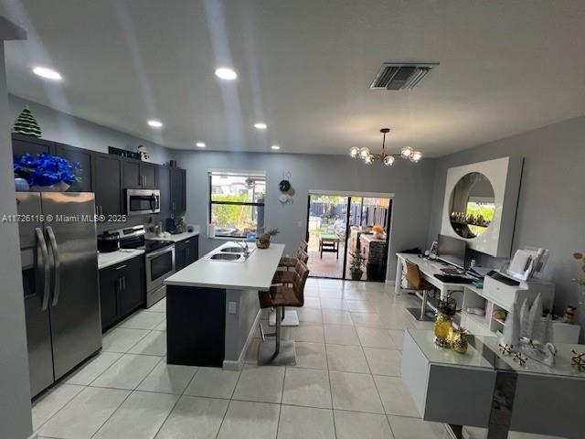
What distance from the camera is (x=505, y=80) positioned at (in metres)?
1.76

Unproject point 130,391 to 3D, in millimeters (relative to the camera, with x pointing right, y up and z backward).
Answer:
(-1428, -1517, -2234)

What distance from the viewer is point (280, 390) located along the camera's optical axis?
2346 mm

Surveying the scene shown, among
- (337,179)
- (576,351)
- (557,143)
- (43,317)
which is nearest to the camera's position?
(576,351)

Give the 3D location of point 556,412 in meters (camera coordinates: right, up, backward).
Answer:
(1.56, -1.14, -1.50)

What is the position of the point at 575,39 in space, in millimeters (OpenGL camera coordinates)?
(1439, 914, -1291)

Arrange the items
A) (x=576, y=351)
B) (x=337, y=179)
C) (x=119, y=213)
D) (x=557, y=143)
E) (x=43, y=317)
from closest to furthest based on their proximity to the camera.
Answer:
1. (x=576, y=351)
2. (x=43, y=317)
3. (x=557, y=143)
4. (x=119, y=213)
5. (x=337, y=179)

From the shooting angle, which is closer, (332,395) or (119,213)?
(332,395)

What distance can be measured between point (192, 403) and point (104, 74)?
2742 millimetres

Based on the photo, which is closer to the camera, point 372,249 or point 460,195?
point 460,195

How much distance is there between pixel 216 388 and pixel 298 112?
2.78 metres

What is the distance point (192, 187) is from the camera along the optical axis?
5.52 m

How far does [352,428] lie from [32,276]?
2.82 m

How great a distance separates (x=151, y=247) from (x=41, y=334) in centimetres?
186

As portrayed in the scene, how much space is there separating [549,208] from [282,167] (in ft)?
13.3

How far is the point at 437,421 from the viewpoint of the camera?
4.90 ft

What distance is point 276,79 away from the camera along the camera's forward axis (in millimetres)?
1890

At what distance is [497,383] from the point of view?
151 centimetres

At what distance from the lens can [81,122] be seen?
3332 millimetres

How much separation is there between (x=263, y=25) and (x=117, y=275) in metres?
3.25

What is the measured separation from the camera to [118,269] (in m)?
3.18

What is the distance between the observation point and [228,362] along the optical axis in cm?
257

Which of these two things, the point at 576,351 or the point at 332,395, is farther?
the point at 332,395
